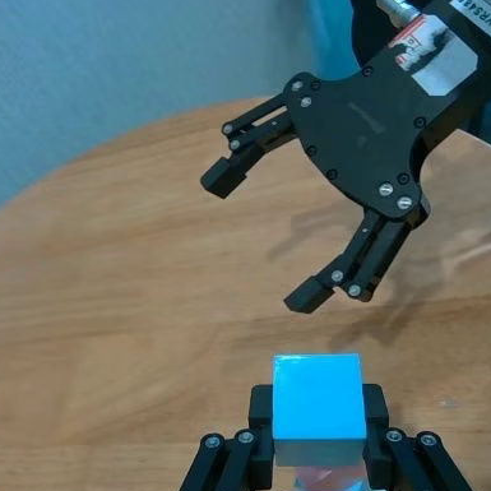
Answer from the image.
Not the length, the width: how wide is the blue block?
28 mm

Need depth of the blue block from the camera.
149 mm

